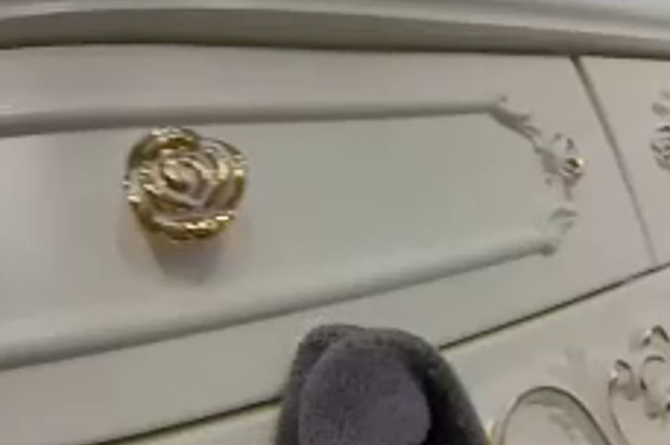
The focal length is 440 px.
The distance between the camera and the gold knob at (185, 182) comes out to 10.4 centimetres.
In reality, the gold knob at (185, 182) is 2.9 centimetres wide.
